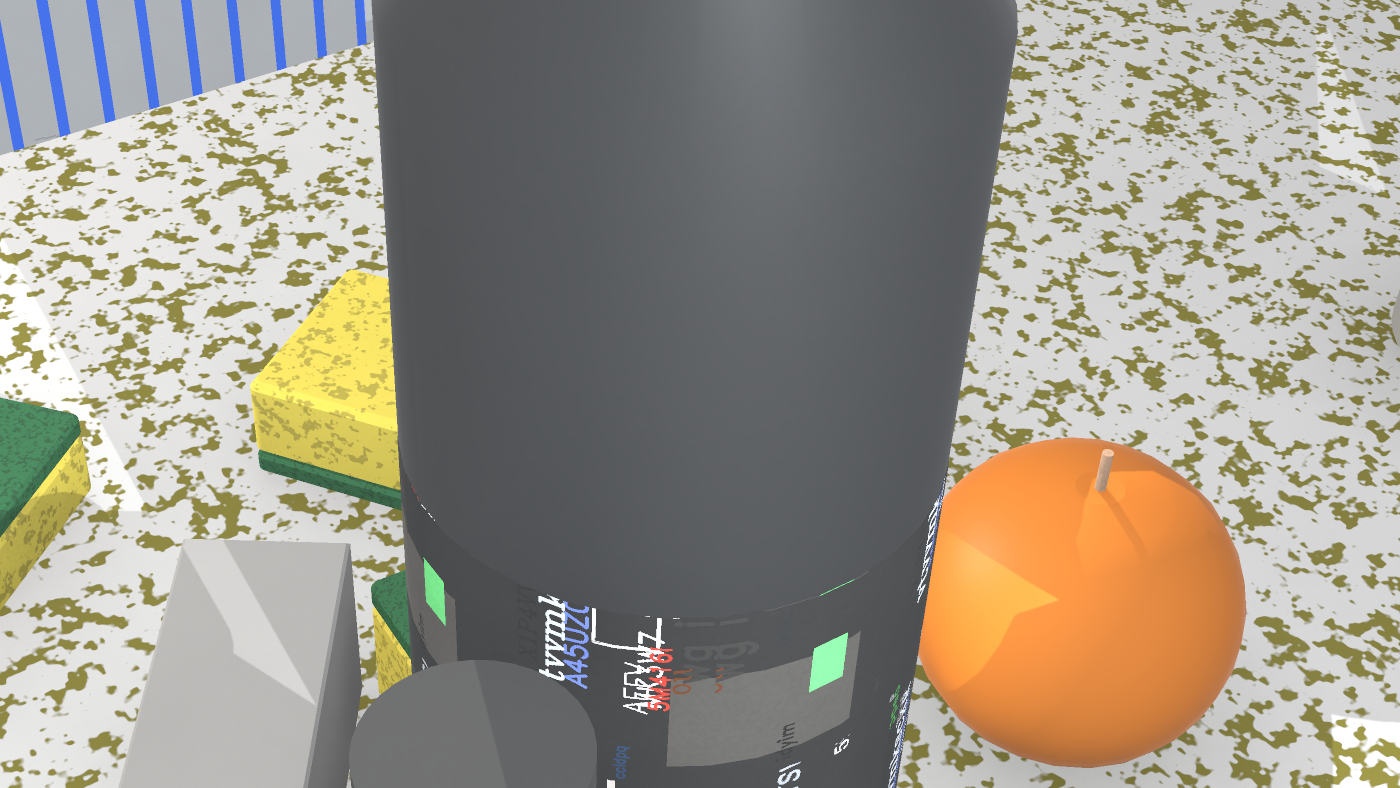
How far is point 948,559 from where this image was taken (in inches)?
18.21

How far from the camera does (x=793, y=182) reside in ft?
0.845

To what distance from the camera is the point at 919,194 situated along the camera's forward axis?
0.270 meters

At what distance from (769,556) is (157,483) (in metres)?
0.291

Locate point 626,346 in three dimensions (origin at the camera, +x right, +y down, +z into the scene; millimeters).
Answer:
(-10, -6, 273)

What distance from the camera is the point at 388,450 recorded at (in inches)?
20.89

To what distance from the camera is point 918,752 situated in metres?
0.489

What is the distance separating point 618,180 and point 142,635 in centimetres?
29.1

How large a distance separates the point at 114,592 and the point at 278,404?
61 millimetres

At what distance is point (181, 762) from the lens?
16.36 inches

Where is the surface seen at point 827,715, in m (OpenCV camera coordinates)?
(0.020, 0.050, 0.329)

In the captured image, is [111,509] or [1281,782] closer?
[1281,782]

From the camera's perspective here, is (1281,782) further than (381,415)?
No

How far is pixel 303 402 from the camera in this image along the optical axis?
532 millimetres

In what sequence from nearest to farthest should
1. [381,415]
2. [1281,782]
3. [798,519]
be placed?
[798,519] < [1281,782] < [381,415]

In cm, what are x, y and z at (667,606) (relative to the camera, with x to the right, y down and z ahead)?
(-0.5, 3.0, 30.2)

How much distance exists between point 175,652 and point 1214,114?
1.379ft

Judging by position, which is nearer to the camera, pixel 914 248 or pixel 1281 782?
pixel 914 248

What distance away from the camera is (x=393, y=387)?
53.5cm

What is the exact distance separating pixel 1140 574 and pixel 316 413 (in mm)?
211

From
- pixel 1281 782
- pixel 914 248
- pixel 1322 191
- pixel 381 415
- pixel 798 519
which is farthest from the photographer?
pixel 1322 191

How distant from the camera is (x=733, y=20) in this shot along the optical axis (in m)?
0.251

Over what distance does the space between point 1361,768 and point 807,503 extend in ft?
0.825
